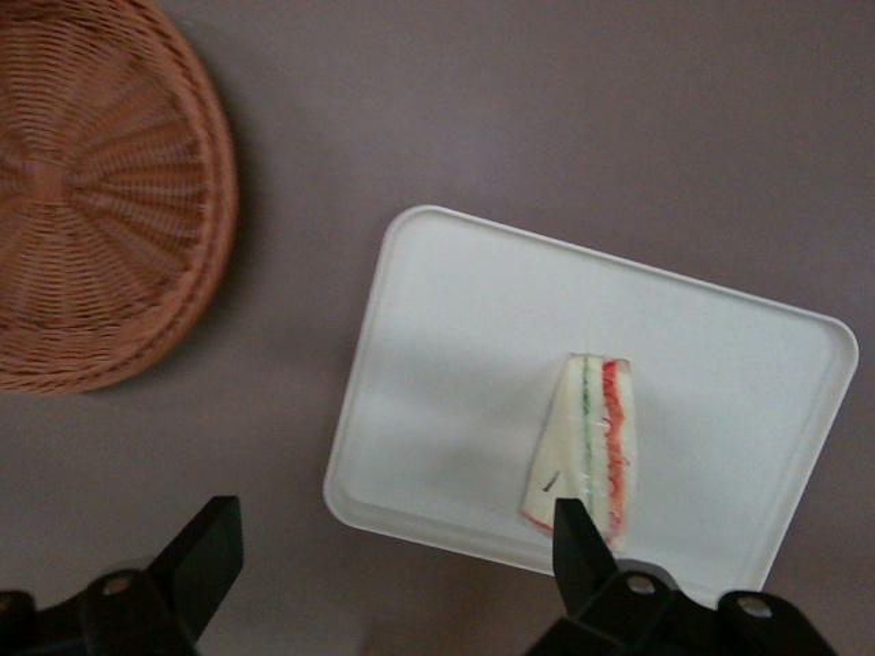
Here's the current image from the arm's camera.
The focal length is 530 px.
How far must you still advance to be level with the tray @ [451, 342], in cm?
Around 25.3 centimeters.

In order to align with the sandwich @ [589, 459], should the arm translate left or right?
Right.

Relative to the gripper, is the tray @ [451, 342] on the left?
No.

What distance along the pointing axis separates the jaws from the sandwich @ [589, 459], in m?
Around 0.194 meters.

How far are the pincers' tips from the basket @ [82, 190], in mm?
Around 364 millimeters.

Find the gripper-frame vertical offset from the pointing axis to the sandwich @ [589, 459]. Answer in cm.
Down 6.7 centimeters.

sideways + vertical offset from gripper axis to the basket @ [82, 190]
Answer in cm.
Left 24.6 centimeters; up 11.9 centimeters.

